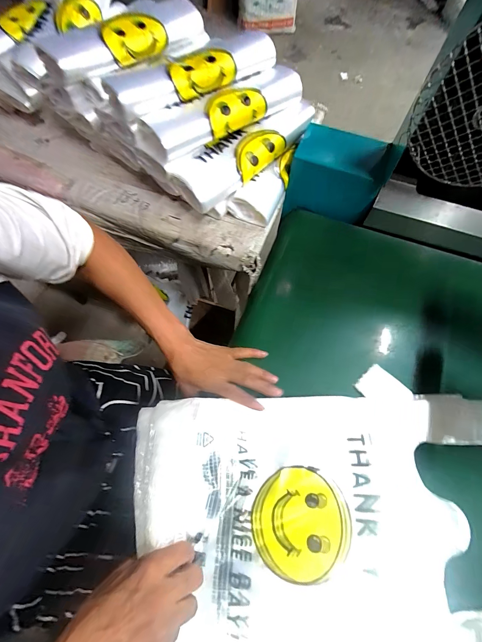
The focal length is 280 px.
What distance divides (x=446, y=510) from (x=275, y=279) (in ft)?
1.397

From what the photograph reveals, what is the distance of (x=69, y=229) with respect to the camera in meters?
0.349

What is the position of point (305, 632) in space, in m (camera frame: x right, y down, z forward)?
(0.069, 0.334, 0.302)

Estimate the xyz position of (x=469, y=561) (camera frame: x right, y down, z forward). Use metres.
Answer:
(0.277, 0.292, 0.342)

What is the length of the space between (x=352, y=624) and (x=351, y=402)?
236 mm

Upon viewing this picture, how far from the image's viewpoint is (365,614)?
0.307 meters

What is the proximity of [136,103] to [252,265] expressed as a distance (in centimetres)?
31.4

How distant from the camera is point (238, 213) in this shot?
0.552 metres

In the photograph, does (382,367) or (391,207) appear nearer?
(382,367)

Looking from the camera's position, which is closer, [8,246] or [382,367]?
[8,246]

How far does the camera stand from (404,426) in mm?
401

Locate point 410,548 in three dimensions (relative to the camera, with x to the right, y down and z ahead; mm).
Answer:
(201, 270, 334)

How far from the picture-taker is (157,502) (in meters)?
0.314

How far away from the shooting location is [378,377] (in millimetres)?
437

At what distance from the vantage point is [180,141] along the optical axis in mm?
452

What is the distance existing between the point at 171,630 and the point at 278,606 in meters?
0.129

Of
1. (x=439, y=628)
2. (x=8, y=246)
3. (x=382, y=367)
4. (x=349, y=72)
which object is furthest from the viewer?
(x=349, y=72)

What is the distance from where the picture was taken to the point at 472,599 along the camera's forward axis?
32.3 centimetres

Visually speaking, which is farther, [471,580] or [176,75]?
[176,75]

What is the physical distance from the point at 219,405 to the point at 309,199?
455 millimetres

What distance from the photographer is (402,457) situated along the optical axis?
37.9 cm

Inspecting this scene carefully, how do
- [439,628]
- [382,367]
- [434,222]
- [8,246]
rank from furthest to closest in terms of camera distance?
[434,222]
[382,367]
[439,628]
[8,246]

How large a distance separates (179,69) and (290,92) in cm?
20.2
